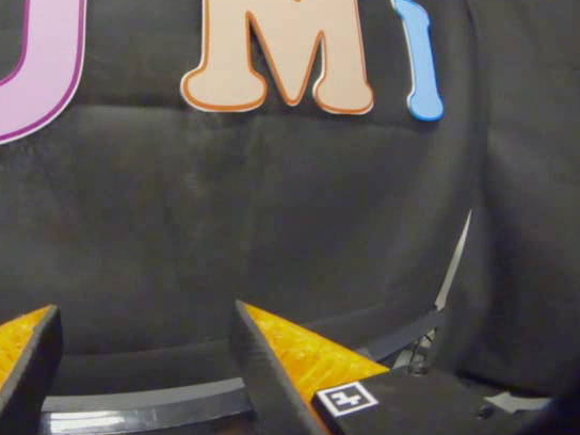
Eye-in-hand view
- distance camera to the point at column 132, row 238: 13.7 inches
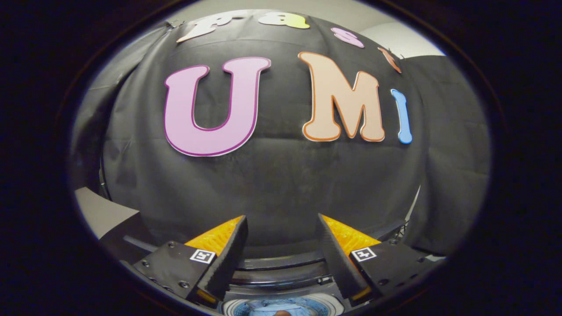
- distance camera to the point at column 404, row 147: 16.2 inches
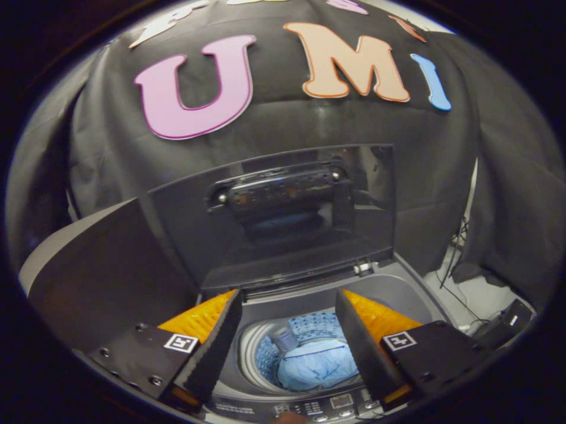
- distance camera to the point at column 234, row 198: 9.5 inches
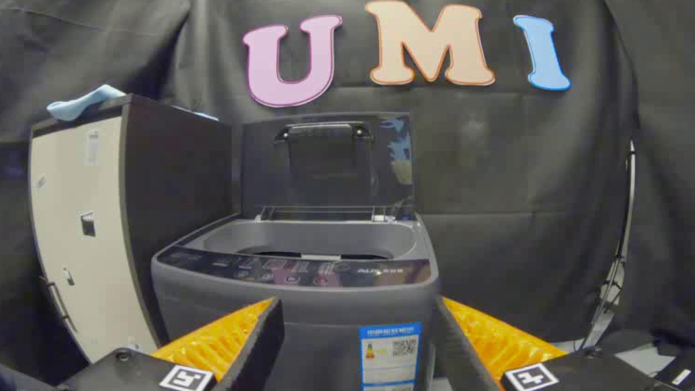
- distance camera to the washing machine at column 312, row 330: 10.1 inches
